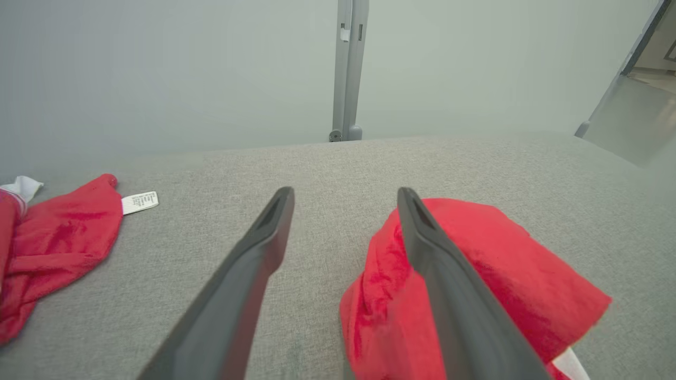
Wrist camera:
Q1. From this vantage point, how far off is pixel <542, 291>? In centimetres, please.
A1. About 13.0 cm

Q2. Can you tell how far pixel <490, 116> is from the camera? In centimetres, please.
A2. About 79.6 cm

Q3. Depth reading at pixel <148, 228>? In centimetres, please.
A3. About 22.8 cm

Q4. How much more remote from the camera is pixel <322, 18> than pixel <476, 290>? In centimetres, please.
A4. About 47.2 cm

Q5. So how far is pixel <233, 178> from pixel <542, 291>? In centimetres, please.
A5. About 28.6 cm

